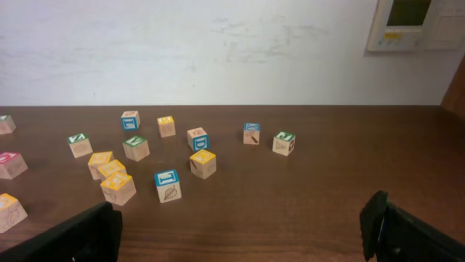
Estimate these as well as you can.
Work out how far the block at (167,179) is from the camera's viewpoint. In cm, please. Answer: 32.6 cm.
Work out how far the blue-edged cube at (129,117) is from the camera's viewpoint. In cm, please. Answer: 49.6 cm.
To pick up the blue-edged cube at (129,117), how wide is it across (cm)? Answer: Something like 3.7 cm.
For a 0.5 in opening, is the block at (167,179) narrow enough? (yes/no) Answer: no
